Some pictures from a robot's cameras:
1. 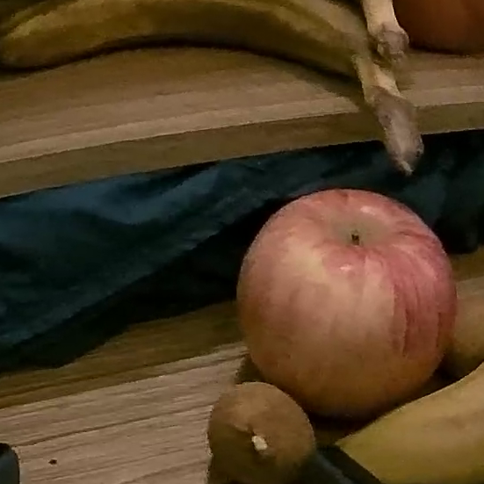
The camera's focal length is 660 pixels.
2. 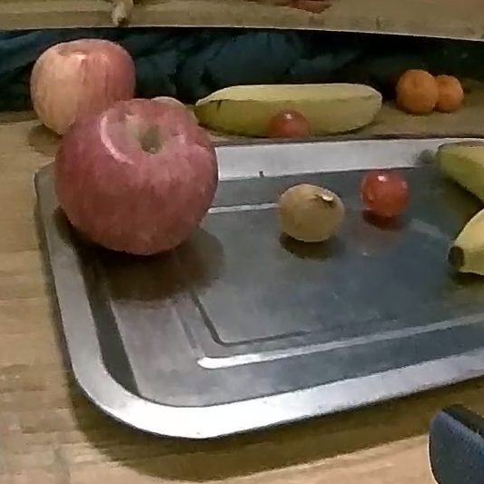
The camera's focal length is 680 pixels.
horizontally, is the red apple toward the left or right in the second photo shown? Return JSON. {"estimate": "left"}
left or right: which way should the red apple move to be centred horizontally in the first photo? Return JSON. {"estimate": "left"}
